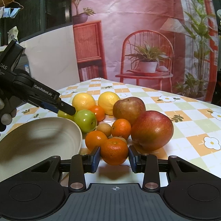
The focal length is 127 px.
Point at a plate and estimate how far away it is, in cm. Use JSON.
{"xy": [35, 136], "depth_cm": 23.6}
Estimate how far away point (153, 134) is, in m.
0.167
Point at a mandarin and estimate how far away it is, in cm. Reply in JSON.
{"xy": [114, 150], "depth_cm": 12.8}
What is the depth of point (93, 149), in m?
0.124
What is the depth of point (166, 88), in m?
0.958
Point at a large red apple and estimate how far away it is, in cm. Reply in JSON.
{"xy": [152, 130], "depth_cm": 16.8}
